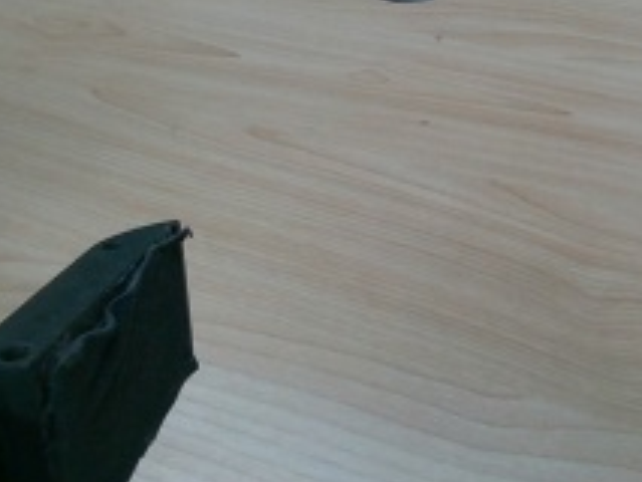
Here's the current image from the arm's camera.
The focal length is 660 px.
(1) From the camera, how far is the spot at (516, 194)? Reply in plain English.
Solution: 263 millimeters.
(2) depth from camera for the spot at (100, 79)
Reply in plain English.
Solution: Roughly 345 millimeters.
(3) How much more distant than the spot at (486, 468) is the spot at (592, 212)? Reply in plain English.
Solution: That's about 60 millimeters.
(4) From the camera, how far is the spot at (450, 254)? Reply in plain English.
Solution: Approximately 247 millimeters.
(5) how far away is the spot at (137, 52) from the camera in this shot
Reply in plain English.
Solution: Somewhere near 357 millimeters.
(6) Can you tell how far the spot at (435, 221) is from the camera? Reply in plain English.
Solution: Somewhere near 259 millimeters.
